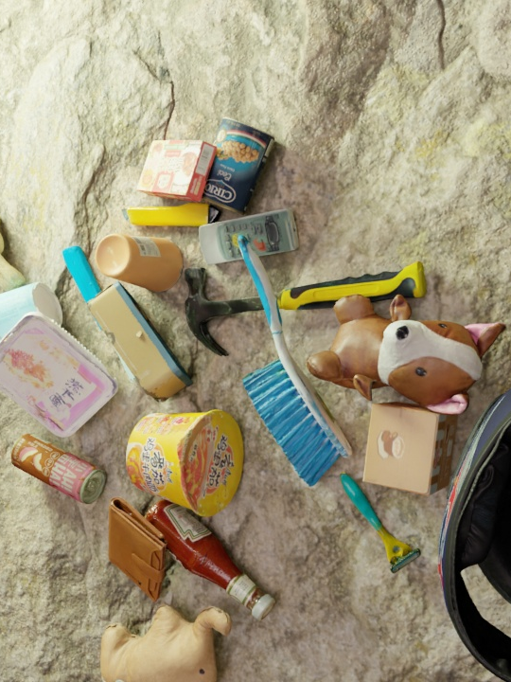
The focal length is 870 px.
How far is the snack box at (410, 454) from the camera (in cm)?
100.9
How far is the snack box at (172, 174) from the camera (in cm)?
117.9
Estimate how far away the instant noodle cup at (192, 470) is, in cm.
115.4
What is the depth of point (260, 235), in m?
1.15
